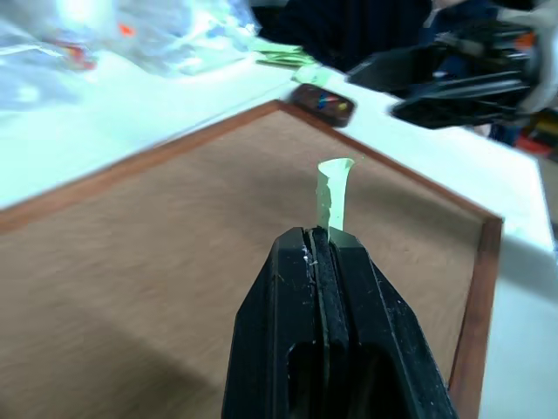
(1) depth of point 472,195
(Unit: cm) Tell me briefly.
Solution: Point 472,195 is at a depth of 40.8 centimetres.
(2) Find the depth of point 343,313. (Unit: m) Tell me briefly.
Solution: The depth of point 343,313 is 0.063 metres.
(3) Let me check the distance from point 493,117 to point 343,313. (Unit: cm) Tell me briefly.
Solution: The distance of point 493,117 from point 343,313 is about 19.4 centimetres.
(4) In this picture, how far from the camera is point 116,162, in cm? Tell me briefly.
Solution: The depth of point 116,162 is 29.0 centimetres.
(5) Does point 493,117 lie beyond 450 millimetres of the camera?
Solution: No.
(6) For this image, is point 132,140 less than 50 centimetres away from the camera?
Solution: Yes.
